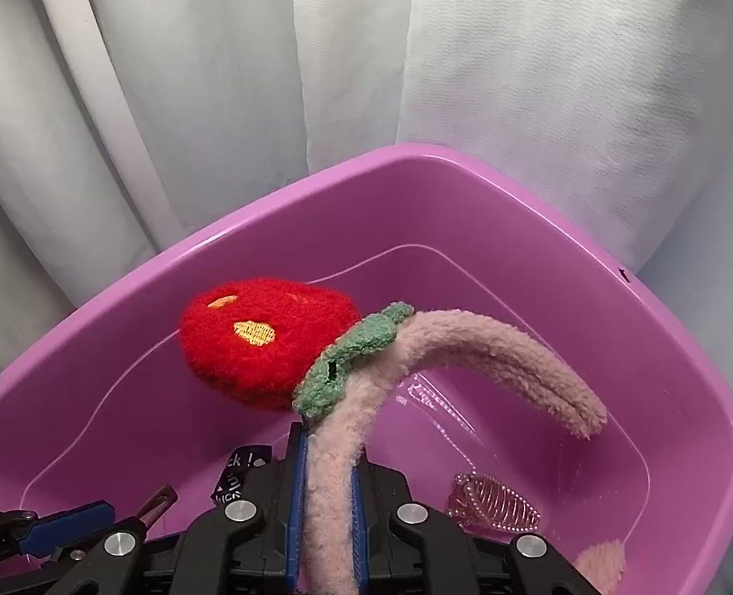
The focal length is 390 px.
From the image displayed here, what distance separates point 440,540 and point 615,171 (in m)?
0.149

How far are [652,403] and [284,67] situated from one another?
1.166 ft

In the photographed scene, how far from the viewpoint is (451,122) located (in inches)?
7.52

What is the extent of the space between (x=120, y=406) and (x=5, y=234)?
0.247 metres

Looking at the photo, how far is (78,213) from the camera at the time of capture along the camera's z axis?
9.33 inches

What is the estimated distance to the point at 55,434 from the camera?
0.496 ft

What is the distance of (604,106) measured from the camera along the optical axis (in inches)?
4.51

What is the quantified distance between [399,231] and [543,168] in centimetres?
10.0

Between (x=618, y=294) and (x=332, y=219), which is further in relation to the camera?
(x=332, y=219)

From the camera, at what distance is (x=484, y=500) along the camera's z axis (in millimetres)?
241

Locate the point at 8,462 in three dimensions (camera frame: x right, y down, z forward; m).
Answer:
(-0.198, 0.085, 0.129)

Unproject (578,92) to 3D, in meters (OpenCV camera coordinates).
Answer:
(0.085, -0.083, 0.121)

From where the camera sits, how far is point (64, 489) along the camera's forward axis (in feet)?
0.548

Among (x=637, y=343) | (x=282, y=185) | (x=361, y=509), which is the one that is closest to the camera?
(x=361, y=509)

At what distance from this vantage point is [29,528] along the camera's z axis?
0.092m

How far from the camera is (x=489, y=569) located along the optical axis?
6.1 cm

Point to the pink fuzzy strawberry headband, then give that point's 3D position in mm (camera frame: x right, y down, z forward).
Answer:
[484,349], at (38, 16, 118)

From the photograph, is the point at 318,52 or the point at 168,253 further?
the point at 318,52
